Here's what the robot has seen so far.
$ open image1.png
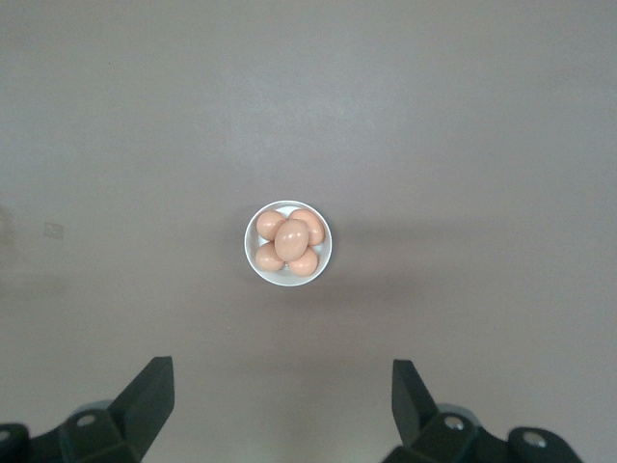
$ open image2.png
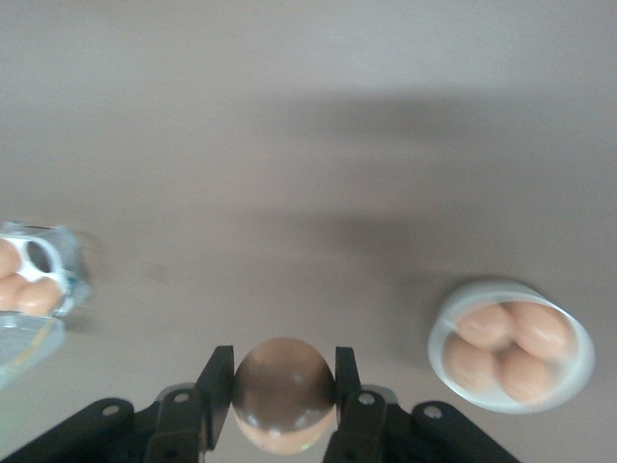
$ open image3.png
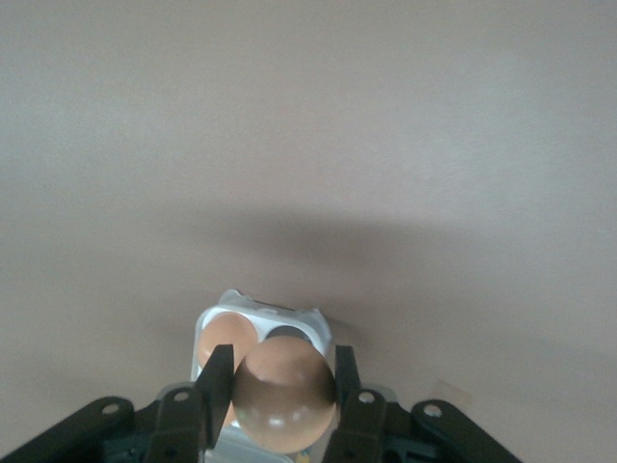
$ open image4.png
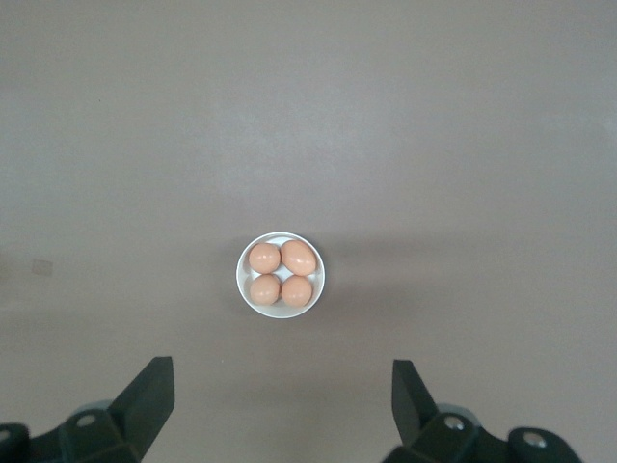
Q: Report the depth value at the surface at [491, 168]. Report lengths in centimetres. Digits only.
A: 52.4
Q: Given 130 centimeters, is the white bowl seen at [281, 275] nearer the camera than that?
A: Yep
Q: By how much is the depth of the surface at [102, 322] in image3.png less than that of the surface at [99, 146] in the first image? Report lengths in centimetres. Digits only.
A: 18.8
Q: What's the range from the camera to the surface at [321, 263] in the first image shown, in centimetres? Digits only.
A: 51.2
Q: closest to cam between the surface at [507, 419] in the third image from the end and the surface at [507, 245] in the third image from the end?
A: surface at [507, 245] in the third image from the end
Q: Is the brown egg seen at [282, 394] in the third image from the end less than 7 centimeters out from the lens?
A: Nope
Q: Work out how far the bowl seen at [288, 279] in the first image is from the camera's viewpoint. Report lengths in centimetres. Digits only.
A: 51.6
